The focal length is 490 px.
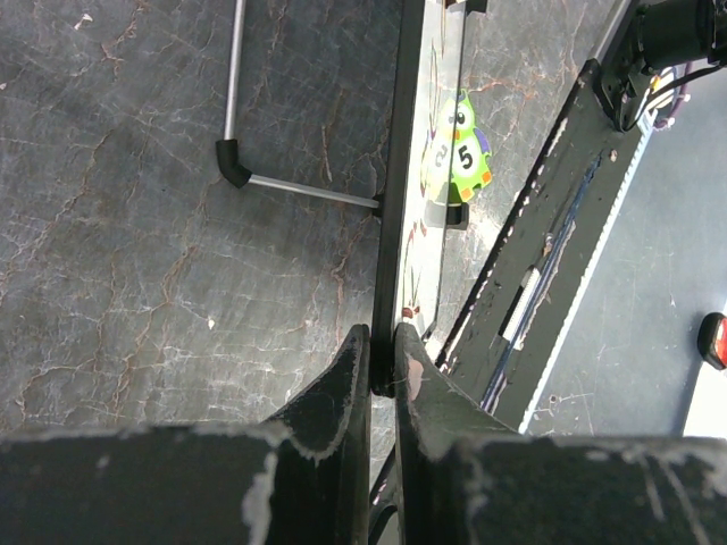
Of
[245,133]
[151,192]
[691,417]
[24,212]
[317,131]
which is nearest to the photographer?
[24,212]

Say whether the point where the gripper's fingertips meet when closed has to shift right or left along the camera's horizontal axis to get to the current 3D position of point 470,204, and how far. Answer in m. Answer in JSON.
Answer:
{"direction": "right", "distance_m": 0.076}

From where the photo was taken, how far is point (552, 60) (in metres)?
0.418

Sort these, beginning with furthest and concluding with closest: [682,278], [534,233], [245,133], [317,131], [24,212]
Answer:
[682,278]
[534,233]
[317,131]
[245,133]
[24,212]

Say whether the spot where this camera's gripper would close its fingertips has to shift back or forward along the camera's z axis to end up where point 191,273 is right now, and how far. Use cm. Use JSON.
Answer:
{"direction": "forward", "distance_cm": 10.8}

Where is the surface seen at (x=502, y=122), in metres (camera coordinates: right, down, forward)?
(0.111, -0.120, 0.386)

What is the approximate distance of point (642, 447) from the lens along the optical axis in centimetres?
3.2

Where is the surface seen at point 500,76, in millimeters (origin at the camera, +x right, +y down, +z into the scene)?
(108, -154, 381)

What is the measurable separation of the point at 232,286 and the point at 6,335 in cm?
10.0

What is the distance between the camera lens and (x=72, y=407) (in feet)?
0.758

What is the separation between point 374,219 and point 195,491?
0.293m

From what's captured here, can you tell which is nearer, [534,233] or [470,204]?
[470,204]

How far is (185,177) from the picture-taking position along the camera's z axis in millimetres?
252

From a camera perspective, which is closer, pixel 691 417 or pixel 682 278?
pixel 682 278

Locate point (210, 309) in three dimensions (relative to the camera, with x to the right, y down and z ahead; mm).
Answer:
(-81, 20, 264)

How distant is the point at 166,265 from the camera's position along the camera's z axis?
0.250 m

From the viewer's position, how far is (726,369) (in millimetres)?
715

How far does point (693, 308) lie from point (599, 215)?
0.912 feet

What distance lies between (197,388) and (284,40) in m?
0.197

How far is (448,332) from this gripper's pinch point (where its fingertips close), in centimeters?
22.8

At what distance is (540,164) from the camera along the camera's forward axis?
419 mm

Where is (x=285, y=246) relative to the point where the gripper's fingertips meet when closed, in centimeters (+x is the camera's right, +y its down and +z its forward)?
(-5.1, -3.4, 13.7)

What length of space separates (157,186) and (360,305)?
0.456 feet

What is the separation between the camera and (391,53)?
0.319 m

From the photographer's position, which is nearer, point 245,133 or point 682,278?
point 245,133

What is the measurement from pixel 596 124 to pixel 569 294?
167 mm

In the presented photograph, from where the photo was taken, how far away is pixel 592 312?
1.571 feet
